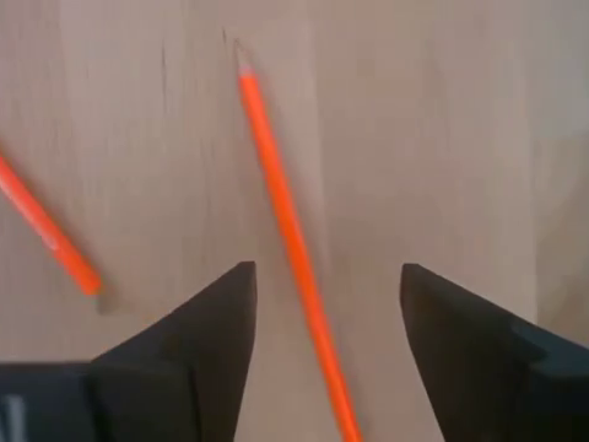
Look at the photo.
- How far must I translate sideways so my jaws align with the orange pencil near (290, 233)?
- 1.3cm to the left
